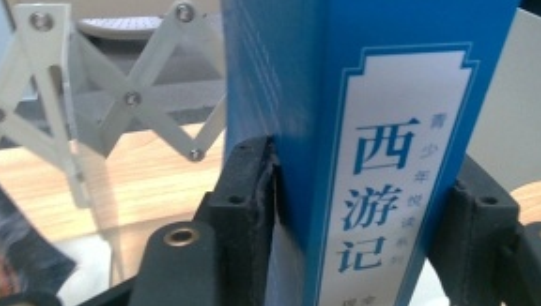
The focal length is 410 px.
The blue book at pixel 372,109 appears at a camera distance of 6.1 centimetres.
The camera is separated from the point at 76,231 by 28.7 centimetres.
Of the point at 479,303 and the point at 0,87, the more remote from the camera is the point at 0,87.
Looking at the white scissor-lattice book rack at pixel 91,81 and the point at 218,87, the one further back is the point at 218,87.
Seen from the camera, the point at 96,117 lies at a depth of 24.2 centimetres.
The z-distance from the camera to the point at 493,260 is 7.4 centimetres.
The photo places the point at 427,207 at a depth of 7.6 centimetres.
